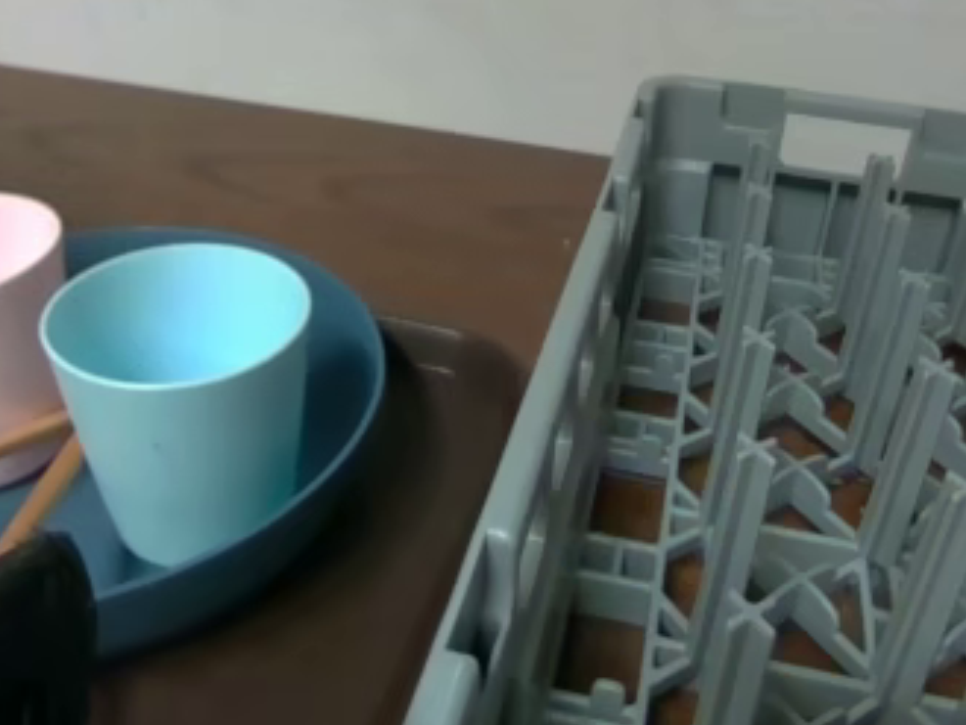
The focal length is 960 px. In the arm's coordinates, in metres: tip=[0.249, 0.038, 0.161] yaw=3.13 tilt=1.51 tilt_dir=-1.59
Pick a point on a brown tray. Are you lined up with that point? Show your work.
Brown tray: pixel (259, 708)
Spot straight below the gripper: below the picture
Gap right in the picture ≈ -0.072 m
Gap up in the picture ≈ 0.109 m
Picture right, in the arm's axes = (cos(yaw), sin(yaw)) = (cos(3.13), sin(3.13)) = (-1.000, 0.012)
Picture up, in the arm's axes = (-sin(yaw), cos(yaw)) = (-0.012, -1.000)
Move = gap right × picture right + gap up × picture up = -0.072 × (-1.000, 0.012) + 0.109 × (-0.012, -1.000) = (0.071, -0.110) m
Goal = tip + move = (0.249, 0.038) + (0.071, -0.110) = (0.320, -0.072) m
Length of the move = √(0.071² + (-0.110)²) = 0.131 m
Lined up (within 0.02 m)? 0.131 ≥ 0.02, so no
